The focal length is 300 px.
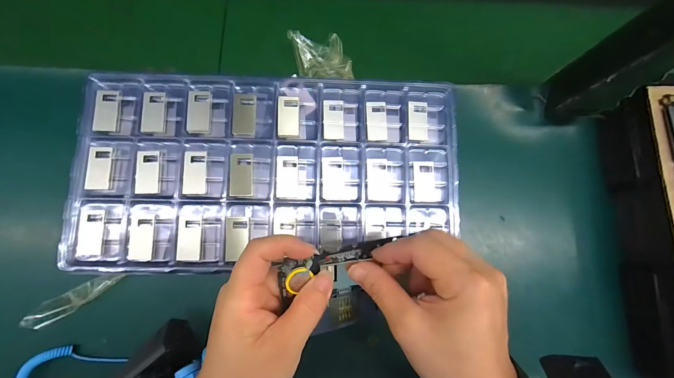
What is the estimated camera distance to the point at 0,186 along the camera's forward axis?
33.5cm

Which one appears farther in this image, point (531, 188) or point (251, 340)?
point (531, 188)

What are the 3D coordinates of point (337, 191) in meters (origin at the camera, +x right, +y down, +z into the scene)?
(0.000, 0.003, 0.324)

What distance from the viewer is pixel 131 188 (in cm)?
30.2

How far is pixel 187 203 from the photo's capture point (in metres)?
0.304

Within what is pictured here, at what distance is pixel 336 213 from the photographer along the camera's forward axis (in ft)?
1.035

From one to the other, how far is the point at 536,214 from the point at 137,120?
45.8cm

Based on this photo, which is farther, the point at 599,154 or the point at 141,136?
the point at 599,154

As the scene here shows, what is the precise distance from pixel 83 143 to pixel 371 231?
0.306m

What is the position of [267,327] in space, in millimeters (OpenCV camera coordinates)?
(-45, 88, 193)

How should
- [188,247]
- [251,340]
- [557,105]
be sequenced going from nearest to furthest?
[251,340] → [188,247] → [557,105]

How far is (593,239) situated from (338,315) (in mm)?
330

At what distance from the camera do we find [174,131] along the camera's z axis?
12.63 inches

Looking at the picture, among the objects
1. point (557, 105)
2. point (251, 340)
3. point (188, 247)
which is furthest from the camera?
point (557, 105)

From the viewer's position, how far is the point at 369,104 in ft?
1.086

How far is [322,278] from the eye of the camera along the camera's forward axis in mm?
211

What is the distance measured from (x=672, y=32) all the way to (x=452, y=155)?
0.181 metres

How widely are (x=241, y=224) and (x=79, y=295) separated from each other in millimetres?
176

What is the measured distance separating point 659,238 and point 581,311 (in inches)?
4.29

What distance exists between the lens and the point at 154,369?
8.51 inches

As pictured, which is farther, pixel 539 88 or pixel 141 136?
pixel 539 88

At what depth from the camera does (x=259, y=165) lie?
1.042ft

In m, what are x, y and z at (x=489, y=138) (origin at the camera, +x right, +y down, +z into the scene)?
(0.187, -0.062, 0.371)
